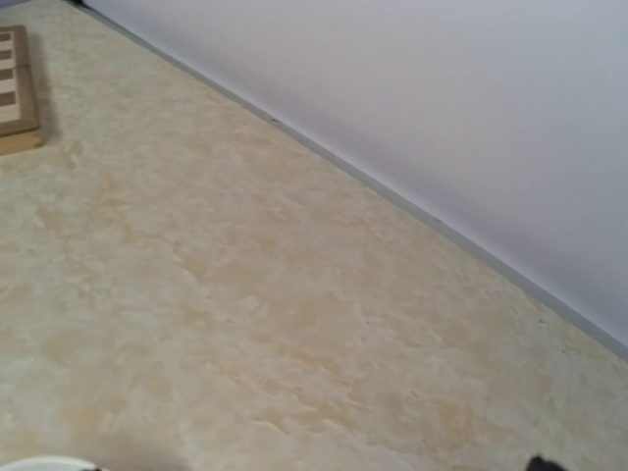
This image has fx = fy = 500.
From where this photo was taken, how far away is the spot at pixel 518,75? Close to 40.9 cm.
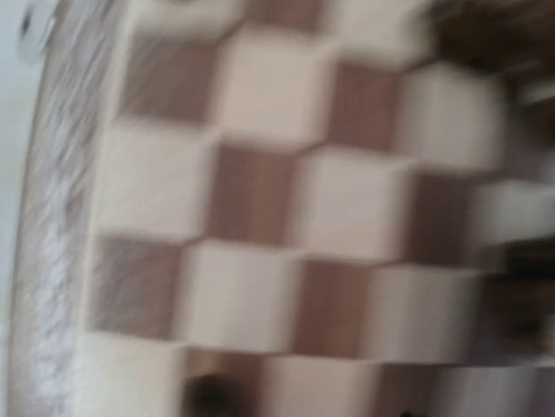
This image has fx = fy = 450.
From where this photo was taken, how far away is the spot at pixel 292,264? Close to 13.9 cm.
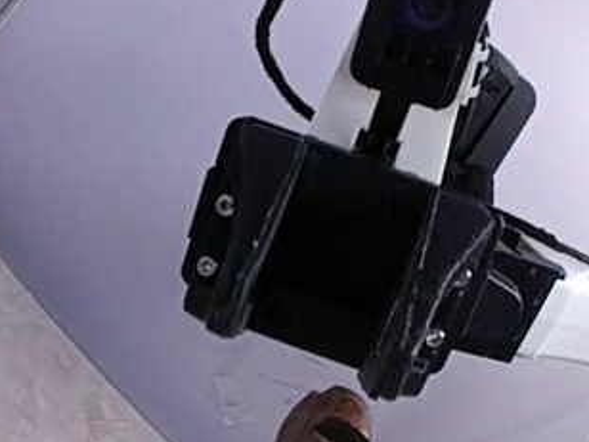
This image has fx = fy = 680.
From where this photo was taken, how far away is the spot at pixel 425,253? Close to 20.9 cm.
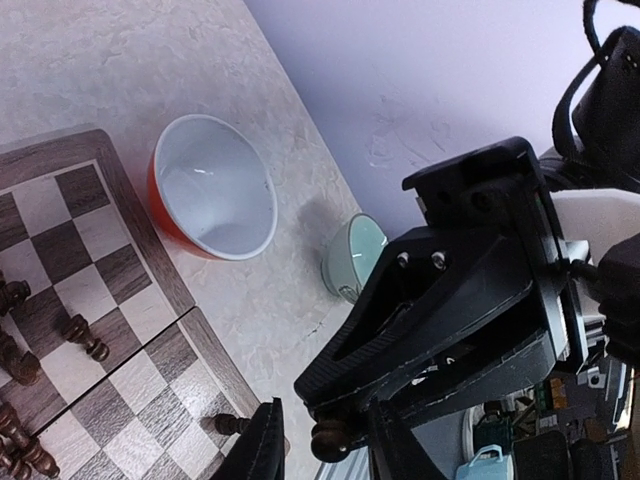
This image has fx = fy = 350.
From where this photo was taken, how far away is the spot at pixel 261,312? Close to 32.1 cm.
